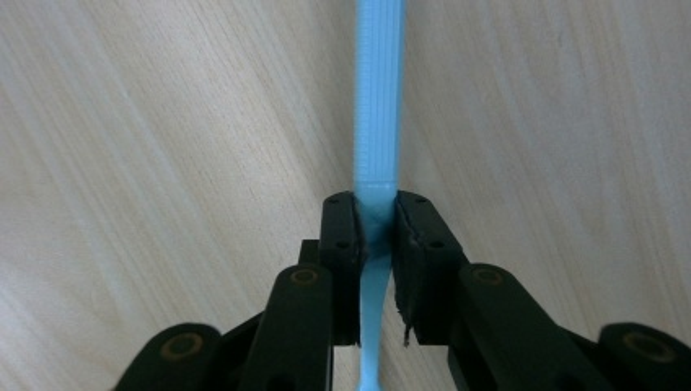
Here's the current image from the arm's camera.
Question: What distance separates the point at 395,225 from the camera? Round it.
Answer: 9 centimetres

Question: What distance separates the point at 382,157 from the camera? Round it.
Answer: 8 centimetres

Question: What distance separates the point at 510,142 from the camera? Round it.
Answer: 12 centimetres

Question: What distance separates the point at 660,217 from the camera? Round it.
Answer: 12 centimetres

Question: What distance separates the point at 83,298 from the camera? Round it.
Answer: 13 centimetres

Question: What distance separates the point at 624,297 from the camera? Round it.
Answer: 13 centimetres

